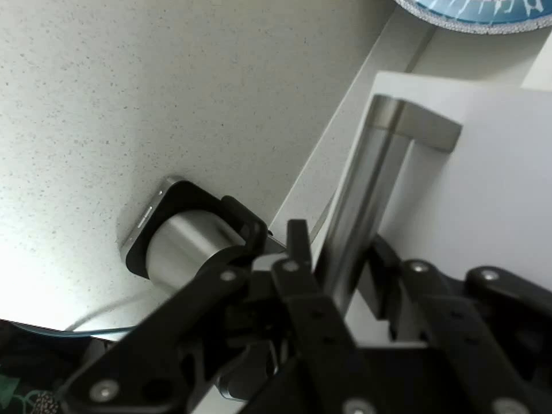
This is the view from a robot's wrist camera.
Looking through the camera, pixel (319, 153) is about 0.888 metres away.
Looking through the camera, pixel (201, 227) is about 0.647 metres away.
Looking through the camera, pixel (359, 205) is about 0.146 metres away.
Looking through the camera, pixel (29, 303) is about 0.624 metres away.
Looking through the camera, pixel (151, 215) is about 0.672 metres away.
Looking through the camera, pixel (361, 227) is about 0.147 metres away.
